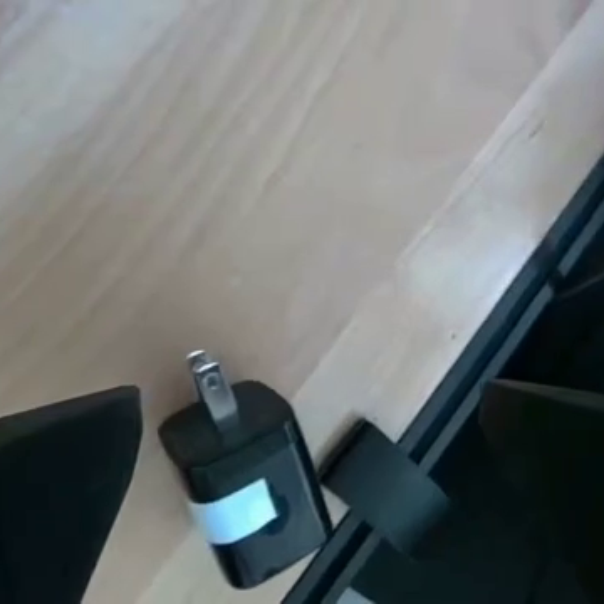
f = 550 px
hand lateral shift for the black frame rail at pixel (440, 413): Right by 62 millimeters.
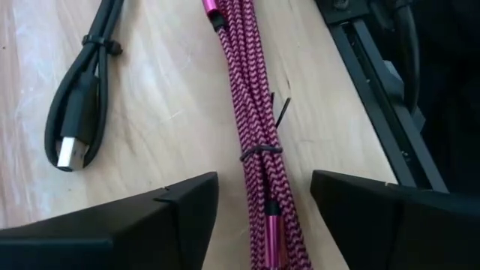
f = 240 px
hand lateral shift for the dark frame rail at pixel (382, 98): Right by 64 millimeters.
